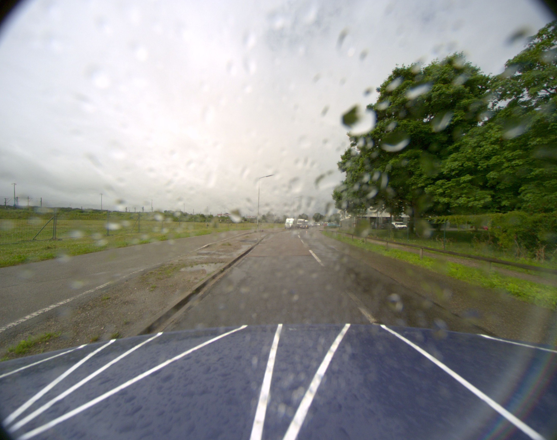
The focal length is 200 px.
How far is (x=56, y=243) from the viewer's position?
36.2 feet

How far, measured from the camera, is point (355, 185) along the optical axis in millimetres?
20617

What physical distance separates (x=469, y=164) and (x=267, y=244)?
13050mm

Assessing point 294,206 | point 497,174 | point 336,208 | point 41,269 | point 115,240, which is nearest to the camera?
point 41,269

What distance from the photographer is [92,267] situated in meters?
6.40

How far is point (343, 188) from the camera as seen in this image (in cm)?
2187

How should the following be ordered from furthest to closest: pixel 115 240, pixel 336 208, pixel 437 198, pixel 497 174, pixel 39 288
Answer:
pixel 336 208
pixel 115 240
pixel 437 198
pixel 497 174
pixel 39 288

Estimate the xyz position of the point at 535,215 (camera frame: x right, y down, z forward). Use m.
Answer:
(10.01, -0.16, 7.67)

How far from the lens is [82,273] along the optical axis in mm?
5840

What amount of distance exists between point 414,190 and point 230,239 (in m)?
14.9

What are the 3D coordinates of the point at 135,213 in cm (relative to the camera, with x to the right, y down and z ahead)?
(-1301, -56, 1840)

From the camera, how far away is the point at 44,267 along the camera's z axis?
6095 mm

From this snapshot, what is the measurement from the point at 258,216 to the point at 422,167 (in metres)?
21.1

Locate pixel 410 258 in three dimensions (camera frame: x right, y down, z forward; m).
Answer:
(5.67, 1.69, 8.51)

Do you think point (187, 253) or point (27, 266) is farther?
point (187, 253)

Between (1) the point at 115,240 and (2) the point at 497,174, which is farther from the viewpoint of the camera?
(1) the point at 115,240

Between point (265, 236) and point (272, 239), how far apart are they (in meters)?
3.08

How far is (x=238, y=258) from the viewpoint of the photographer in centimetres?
895

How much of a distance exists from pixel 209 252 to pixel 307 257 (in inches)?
208

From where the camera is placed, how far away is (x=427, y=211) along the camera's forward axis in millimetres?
24793

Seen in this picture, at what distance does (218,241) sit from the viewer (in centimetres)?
1526

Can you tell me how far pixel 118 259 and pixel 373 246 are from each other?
12.7 meters

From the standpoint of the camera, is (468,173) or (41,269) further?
(468,173)
